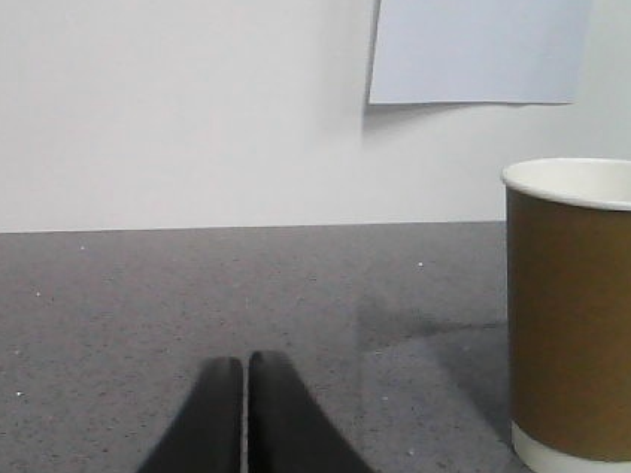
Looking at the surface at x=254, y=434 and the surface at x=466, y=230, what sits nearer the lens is the surface at x=254, y=434.
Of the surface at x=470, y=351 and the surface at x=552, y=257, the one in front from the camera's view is the surface at x=552, y=257.
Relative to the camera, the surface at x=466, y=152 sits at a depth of 71 cm.
